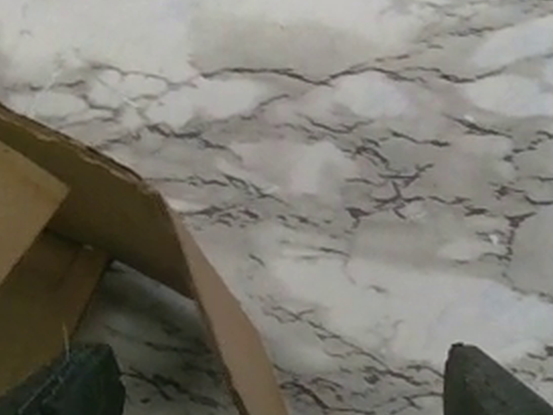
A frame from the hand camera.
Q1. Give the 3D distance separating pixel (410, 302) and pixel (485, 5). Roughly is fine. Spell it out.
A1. nine centimetres

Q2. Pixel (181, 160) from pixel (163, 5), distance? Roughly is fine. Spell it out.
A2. five centimetres

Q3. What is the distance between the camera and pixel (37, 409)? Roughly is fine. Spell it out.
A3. eleven centimetres

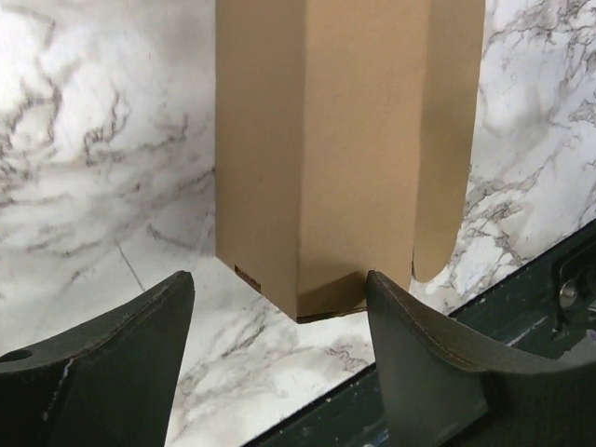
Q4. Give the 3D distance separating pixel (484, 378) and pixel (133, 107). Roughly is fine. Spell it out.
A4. eighteen centimetres

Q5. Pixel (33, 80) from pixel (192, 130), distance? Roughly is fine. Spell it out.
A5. seven centimetres

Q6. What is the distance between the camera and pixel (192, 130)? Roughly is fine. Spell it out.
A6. twenty centimetres

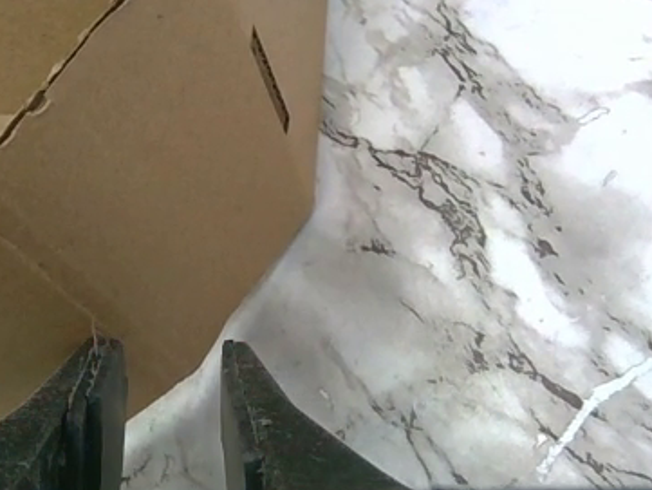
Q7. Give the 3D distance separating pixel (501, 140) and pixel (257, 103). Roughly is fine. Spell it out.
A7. seven centimetres

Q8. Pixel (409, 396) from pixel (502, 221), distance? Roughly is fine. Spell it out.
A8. four centimetres

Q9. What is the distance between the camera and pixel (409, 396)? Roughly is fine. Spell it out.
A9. seventeen centimetres

